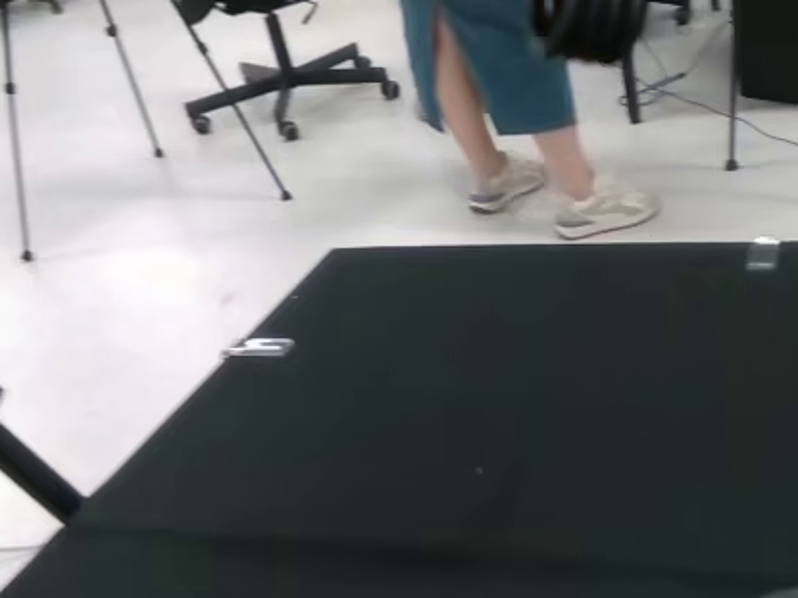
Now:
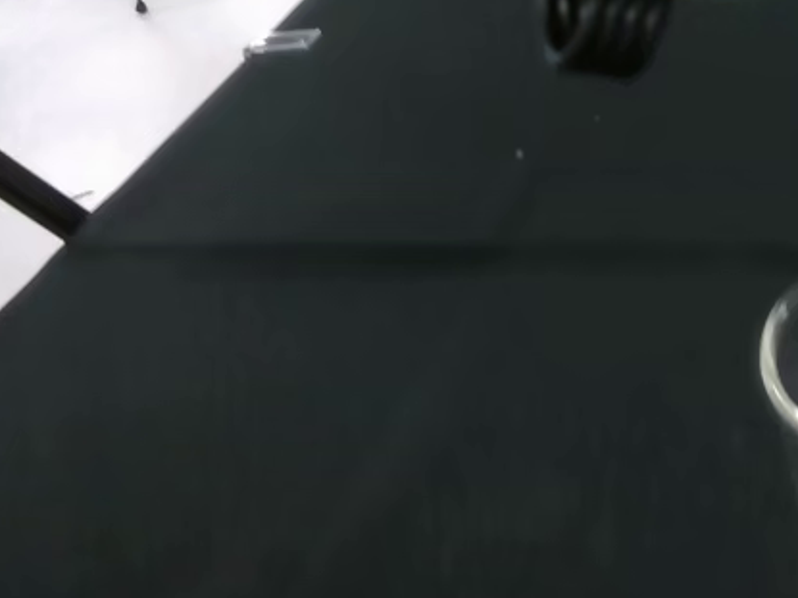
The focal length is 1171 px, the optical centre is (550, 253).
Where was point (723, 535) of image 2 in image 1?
out of view
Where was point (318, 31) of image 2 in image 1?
[291, 341]
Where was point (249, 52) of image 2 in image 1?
[227, 354]
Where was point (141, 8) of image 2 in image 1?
[26, 257]
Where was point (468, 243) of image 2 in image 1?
[440, 547]
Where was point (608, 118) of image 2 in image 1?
[553, 444]
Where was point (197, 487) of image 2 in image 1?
out of view
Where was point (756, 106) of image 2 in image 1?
[674, 446]
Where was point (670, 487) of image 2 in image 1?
out of view
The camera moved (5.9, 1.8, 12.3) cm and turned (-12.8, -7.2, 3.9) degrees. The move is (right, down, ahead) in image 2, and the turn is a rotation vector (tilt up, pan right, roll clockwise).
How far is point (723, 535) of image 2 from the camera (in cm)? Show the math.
In image 1: out of view, so can't triangulate
Depth ≈ 33.4 cm
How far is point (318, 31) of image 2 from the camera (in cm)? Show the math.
In image 1: (291, 341)
Lens distortion: small
Corrected for the turn = (291, 341) rotated by (12.8, 7.2, -3.9) degrees = (439, 91)
Disparity in x = 439 − 318 = 121 px
Pixels from centre = 439 − 550 = -111 px
Depth = (focal length × move right − pixels from centre × move ahead) / disparity = (1171 × 5.9 − (-111) × 12.3) / 121 = (6908.9 − (-1365.3)) / 121 = 8274.2 / 121 = 68.4 cm
